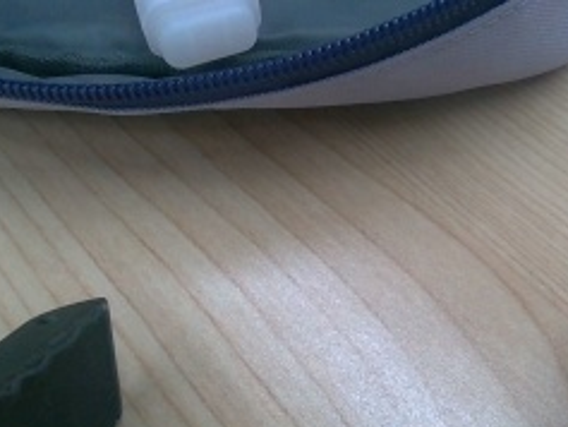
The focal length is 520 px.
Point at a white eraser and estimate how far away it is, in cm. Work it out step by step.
Position in the image: (197, 29)
Edge pixels: (144, 34), (257, 34)
Span in the image = 257 - 144 = 113 px
True span: about 2.4 cm
Distance = focal length * true span / span in the image = 520 * 2.4 / 113 = 11.0 cm
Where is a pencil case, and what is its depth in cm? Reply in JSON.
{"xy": [41, 53], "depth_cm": 12.2}
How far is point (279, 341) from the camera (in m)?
0.10
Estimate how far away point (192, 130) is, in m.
0.13
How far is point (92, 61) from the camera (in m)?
0.12
